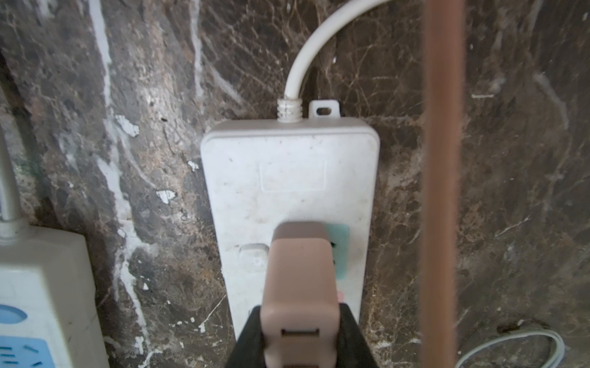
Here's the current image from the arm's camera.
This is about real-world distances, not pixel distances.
How long would a straight line from the spot at pixel [149, 135] to the spot at pixel [123, 57] be?
3.4 cm.
Estimate, in the real 3D scene, the distance from the spot at pixel [278, 18] to the spot at pixel [519, 108].
13.7 cm.
At what distance from the camera does the spot at pixel [123, 57] appear?
11.0 cm.
How far do you reckon the spot at pixel [390, 78] is from the spot at pixel [471, 22]?
4.3 cm.
